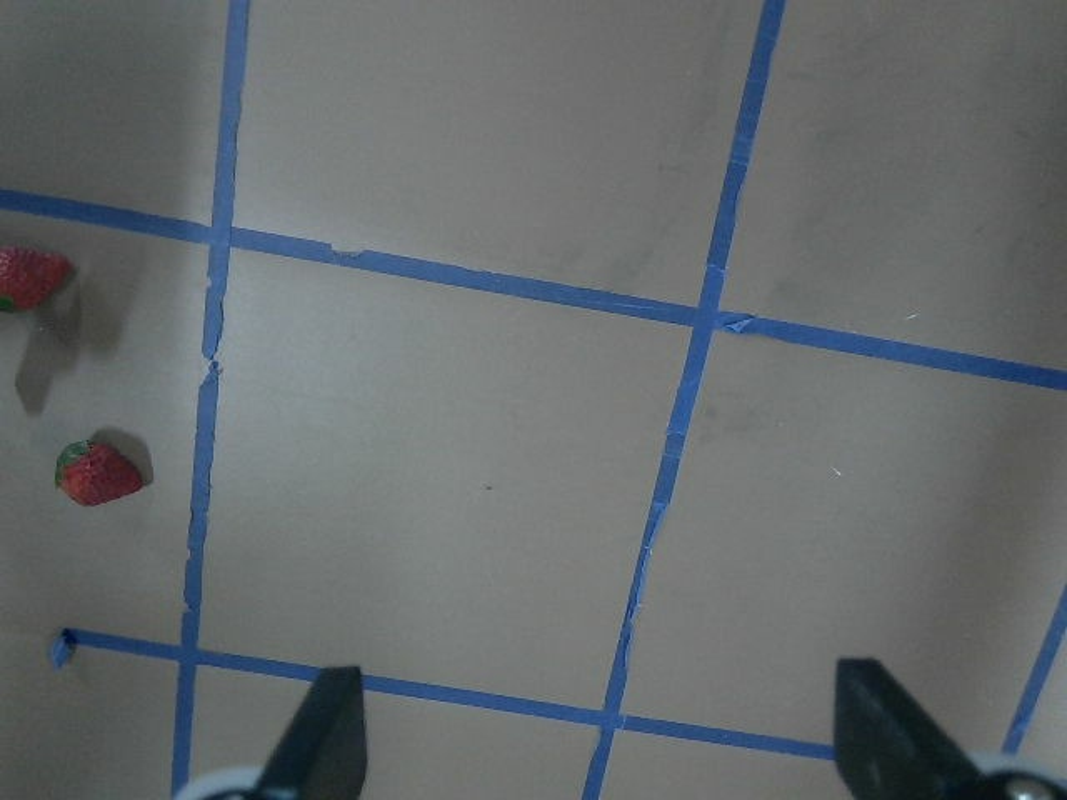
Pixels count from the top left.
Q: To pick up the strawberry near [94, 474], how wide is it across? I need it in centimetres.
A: 3.6 cm
